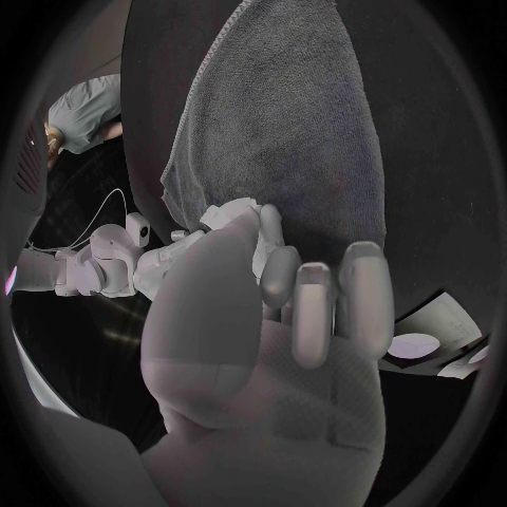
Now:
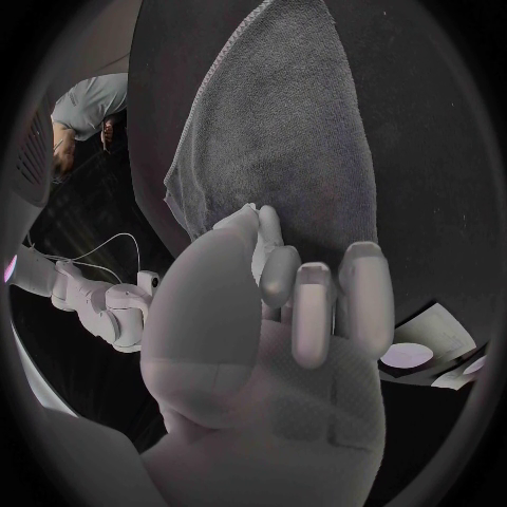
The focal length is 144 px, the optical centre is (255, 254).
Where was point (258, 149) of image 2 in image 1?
[258, 138]
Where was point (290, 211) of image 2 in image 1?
[295, 202]
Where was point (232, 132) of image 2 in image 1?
[231, 122]
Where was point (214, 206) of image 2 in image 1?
[214, 202]
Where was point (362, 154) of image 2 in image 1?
[369, 139]
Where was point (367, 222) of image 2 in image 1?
[375, 210]
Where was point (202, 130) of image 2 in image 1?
[198, 123]
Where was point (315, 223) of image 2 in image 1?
[321, 213]
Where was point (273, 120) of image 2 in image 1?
[273, 107]
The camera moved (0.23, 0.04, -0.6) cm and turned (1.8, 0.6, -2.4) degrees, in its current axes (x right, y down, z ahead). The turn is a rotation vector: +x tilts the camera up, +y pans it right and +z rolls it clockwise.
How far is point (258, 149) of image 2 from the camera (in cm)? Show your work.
Match in image 1: (258, 138)
Lens distortion: too large to triangulate
Depth by eye ≈ 10.3 cm
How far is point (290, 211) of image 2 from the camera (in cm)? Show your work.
Match in image 1: (295, 202)
Lens distortion: too large to triangulate
Depth by eye ≈ 12.0 cm
